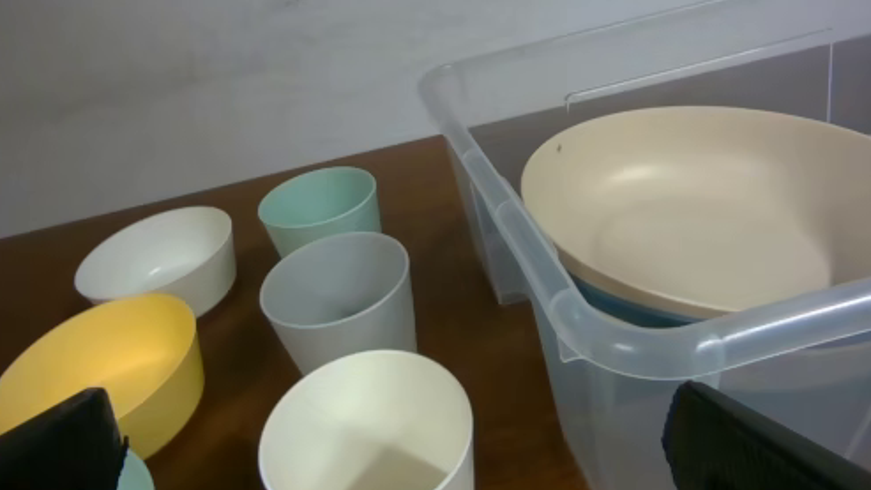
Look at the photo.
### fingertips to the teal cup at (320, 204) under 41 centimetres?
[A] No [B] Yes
[B] Yes

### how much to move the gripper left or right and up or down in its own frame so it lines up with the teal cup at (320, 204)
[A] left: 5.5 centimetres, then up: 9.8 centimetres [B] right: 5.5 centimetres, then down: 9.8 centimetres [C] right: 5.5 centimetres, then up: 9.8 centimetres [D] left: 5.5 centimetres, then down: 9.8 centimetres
[D] left: 5.5 centimetres, then down: 9.8 centimetres

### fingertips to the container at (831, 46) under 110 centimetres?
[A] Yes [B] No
[A] Yes

